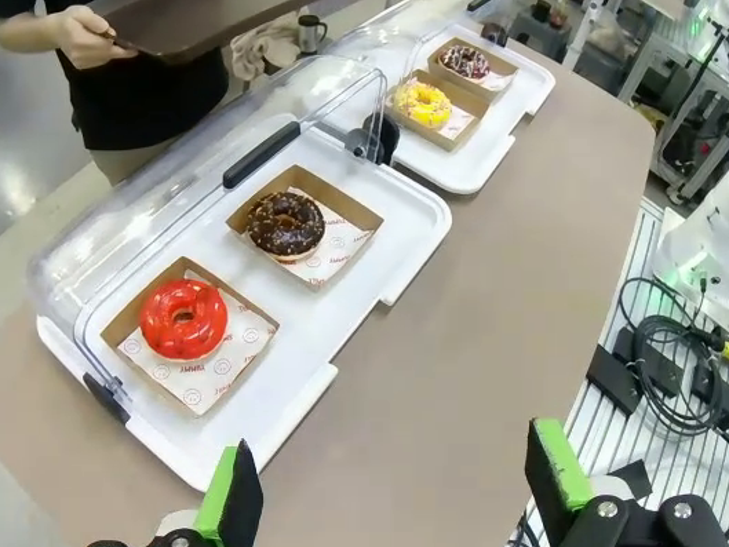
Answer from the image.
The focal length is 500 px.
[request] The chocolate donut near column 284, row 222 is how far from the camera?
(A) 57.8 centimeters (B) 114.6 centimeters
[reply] A
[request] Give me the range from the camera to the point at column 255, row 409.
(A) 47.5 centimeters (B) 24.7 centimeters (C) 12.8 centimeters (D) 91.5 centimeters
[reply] A
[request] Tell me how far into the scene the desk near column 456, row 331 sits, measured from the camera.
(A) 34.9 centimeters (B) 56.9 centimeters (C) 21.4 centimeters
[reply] B
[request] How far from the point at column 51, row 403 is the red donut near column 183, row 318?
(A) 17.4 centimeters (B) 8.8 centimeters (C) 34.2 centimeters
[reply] A
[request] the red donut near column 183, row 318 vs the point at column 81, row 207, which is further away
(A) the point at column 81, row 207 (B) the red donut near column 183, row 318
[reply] A
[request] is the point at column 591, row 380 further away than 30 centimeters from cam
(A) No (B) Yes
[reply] B
